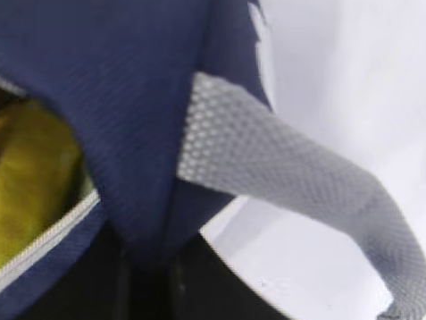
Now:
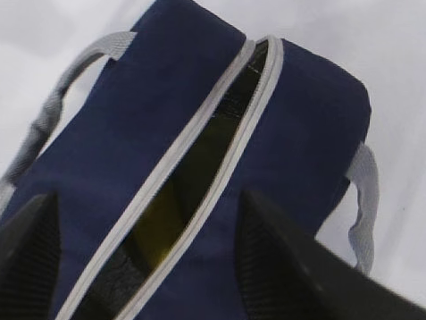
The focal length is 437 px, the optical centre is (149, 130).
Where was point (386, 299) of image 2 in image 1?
on the gripper
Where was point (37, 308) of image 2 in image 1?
on the gripper
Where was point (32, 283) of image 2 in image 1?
on the gripper
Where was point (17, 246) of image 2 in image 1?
on the gripper
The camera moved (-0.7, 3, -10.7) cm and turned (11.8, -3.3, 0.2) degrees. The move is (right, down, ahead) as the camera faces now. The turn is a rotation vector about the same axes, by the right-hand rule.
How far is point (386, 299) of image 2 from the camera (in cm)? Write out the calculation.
Match in image 1: it moves with the camera, so can't triangulate
Depth ≈ 7.1 cm
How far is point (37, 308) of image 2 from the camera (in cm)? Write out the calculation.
Match in image 1: it moves with the camera, so can't triangulate
Depth ≈ 10.1 cm
